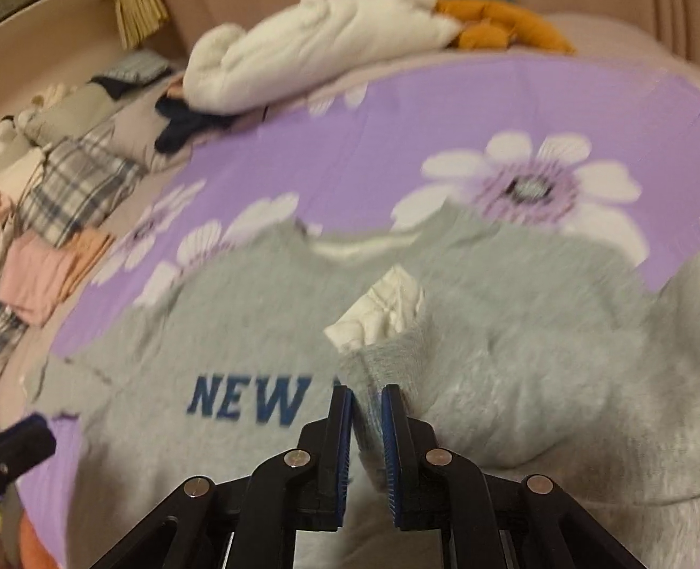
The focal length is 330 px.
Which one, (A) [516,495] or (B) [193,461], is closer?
(A) [516,495]

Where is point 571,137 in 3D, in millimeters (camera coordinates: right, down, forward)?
(255, -180, 296)

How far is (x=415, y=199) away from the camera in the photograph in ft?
0.981

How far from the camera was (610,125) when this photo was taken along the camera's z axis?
277 mm

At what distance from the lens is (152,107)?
0.764m

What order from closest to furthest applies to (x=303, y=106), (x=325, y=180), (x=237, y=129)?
(x=325, y=180)
(x=303, y=106)
(x=237, y=129)

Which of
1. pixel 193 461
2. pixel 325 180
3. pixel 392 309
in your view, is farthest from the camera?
pixel 325 180

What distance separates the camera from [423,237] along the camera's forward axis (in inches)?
9.72

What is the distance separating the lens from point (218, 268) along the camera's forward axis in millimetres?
315

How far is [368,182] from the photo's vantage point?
0.346 meters

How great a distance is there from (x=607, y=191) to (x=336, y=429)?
303 mm

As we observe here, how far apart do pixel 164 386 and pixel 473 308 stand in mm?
240

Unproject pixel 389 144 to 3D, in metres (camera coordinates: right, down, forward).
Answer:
(0.049, -0.179, 0.392)

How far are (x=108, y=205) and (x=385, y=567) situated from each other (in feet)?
3.264

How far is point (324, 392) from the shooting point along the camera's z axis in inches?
7.41

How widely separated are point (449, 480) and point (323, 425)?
41 millimetres

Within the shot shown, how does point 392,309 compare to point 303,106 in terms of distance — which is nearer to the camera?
point 392,309

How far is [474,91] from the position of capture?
383 millimetres

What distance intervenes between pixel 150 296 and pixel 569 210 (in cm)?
44.1

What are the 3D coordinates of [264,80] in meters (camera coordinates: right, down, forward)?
(-0.154, -0.365, 0.496)

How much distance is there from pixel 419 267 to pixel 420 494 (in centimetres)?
17.7

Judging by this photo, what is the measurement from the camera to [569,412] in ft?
0.380

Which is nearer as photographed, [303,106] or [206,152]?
[303,106]
